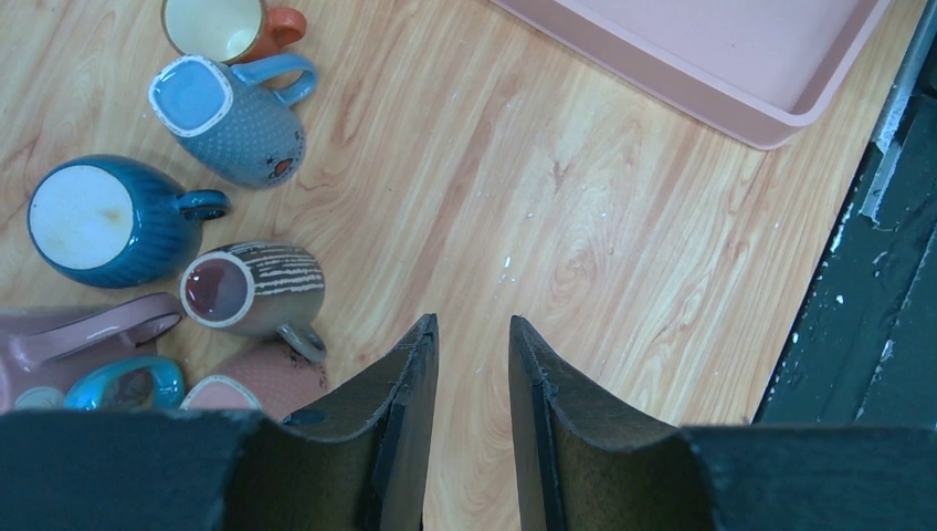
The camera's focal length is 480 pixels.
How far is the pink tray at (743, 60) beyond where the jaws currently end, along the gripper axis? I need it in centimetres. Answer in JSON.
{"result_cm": 25.2}
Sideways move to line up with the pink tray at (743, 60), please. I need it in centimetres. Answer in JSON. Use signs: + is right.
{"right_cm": 19.2}
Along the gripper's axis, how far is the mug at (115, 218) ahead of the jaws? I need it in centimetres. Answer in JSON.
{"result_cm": 12.1}
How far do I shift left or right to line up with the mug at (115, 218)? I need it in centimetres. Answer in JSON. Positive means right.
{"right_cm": -21.6}
